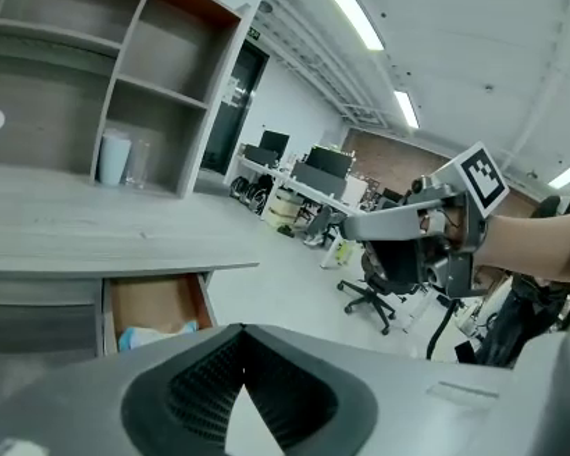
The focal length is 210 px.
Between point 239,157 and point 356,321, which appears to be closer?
point 356,321

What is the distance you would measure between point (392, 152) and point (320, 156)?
285.5 cm

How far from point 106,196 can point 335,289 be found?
2094 millimetres

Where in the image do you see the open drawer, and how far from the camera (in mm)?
(155,307), 349 mm

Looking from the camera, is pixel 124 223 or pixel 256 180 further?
pixel 256 180

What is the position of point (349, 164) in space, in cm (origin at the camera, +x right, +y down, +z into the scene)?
(76.5, -72.7, 240.3)

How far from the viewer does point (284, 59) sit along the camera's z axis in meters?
3.166

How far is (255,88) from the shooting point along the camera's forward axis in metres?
3.228

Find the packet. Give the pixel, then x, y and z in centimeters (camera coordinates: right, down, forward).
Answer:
[146, 335], at (-23.7, 19.7, 29.8)

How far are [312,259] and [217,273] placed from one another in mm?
1370

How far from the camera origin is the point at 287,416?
0.071m

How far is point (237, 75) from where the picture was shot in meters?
2.997

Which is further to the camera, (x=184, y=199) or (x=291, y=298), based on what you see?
(x=291, y=298)

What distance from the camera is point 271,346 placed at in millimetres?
84

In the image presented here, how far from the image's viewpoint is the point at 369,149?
4827 mm

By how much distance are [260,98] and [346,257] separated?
303.1cm

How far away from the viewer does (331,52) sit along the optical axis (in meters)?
2.581

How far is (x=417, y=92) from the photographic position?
113.26 inches

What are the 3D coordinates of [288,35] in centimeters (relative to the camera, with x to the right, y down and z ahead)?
(19.3, -301.1, 262.5)
